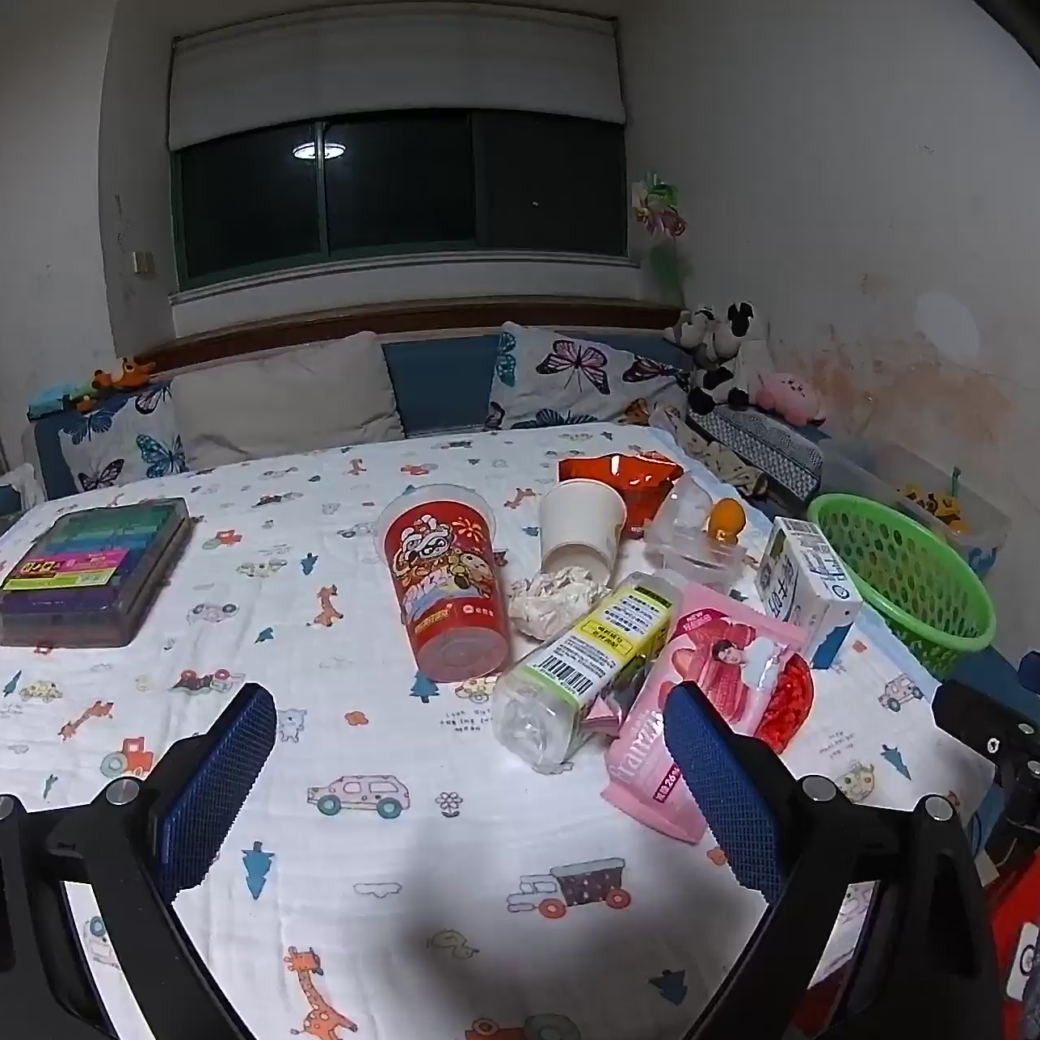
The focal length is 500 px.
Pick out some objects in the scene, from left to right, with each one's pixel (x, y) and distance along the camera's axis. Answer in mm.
1. butterfly print pillow: [129, 437], 1152 mm
2. red plastic cup: [435, 541], 318 mm
3. clear plastic bottle: [539, 705], 227 mm
4. butterfly print pillow: [542, 378], 1288 mm
5. crumpled white tissue: [544, 606], 307 mm
6. white paper cup: [582, 520], 368 mm
7. panda plush toy: [713, 340], 1315 mm
8. pink snack package: [737, 654], 227 mm
9. white medicine box: [802, 582], 281 mm

